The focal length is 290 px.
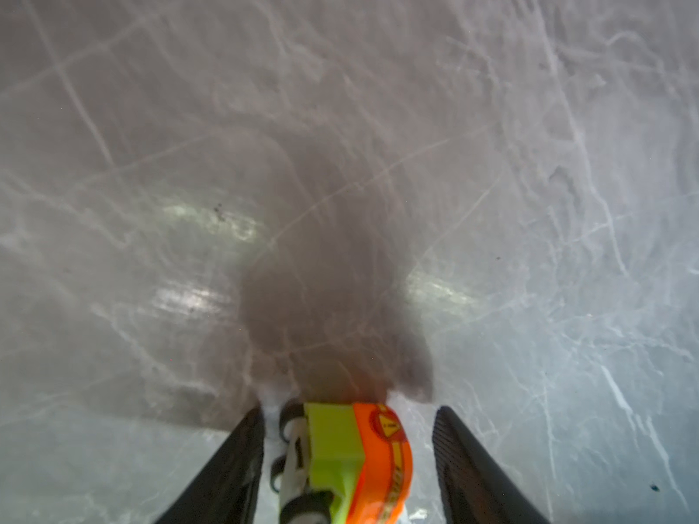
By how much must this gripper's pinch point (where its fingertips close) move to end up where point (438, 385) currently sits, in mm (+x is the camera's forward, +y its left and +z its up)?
(7, -31, 10)

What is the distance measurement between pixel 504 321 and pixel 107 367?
0.120 meters

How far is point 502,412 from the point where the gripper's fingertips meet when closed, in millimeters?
59

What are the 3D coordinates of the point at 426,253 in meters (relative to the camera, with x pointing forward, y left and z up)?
(0.084, -0.022, 0.002)

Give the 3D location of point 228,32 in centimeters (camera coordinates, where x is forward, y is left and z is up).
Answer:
(6.1, 2.6, 4.6)

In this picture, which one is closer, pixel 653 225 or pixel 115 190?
pixel 115 190

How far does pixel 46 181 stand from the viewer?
2.62 inches

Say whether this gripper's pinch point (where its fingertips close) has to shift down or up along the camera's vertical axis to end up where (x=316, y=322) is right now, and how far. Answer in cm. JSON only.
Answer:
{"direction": "up", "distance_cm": 3.3}

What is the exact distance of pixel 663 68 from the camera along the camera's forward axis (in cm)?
7.5

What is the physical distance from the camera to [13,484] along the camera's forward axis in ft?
0.307

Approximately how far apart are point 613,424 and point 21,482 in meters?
0.213

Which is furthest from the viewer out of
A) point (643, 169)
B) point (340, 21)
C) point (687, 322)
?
point (687, 322)

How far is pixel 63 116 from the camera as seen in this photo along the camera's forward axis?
0.063 metres

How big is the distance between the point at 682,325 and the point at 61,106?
19.6 cm

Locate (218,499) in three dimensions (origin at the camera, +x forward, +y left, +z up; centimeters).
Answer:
(6.4, 2.8, -4.7)

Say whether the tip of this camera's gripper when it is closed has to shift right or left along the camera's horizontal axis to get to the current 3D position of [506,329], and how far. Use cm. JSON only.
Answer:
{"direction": "right", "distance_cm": 5.2}

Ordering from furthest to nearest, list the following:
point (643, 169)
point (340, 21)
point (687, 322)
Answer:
point (687, 322) > point (643, 169) > point (340, 21)

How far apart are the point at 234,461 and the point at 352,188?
69 millimetres

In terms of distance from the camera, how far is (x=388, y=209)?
79mm

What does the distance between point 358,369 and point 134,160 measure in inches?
3.15

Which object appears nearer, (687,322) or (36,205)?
(36,205)

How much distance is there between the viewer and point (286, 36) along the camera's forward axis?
0.207 ft

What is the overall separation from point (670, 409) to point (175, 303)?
192 mm

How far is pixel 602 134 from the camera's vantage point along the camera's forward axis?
3.12 inches

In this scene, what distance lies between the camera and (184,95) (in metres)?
0.064

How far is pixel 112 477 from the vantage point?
0.319ft
